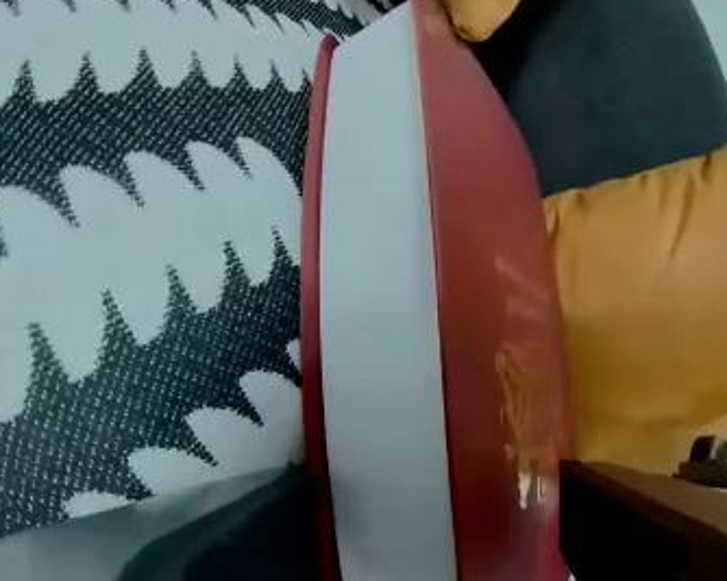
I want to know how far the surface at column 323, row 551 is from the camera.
0.073 m

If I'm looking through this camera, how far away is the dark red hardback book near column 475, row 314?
0.079 m

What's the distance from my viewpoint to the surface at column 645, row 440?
0.193 m

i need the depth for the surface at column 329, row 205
0.096 m

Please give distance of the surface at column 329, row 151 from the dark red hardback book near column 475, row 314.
0.067 m

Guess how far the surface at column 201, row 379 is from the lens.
0.082 m

